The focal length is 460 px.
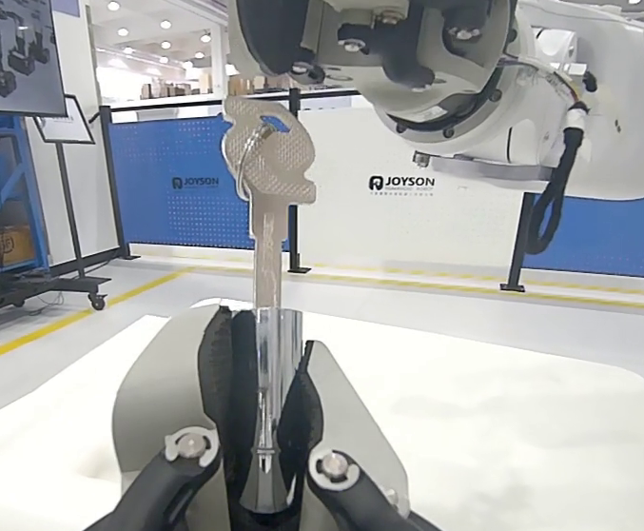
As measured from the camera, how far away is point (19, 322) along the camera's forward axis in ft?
7.448

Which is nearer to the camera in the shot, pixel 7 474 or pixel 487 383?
pixel 7 474

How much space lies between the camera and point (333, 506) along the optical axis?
82mm

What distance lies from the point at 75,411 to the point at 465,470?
32.5 centimetres

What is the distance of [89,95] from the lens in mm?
3368

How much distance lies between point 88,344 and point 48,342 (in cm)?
21.5

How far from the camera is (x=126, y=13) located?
15.492ft

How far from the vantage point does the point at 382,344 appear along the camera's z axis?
1.941 ft

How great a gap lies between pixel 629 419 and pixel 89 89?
3816 millimetres

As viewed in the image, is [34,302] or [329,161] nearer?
[34,302]

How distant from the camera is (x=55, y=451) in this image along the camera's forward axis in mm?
284

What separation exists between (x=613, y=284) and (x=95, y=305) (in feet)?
9.959

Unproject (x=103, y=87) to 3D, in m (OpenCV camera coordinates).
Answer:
(-1.802, -1.478, 3.842)

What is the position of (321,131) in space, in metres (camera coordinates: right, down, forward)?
(-0.014, -0.848, 3.145)

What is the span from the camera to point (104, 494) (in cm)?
24.3

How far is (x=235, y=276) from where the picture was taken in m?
3.227

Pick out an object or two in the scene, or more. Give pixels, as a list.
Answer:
- key (267, 166)

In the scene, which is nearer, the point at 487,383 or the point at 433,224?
the point at 487,383
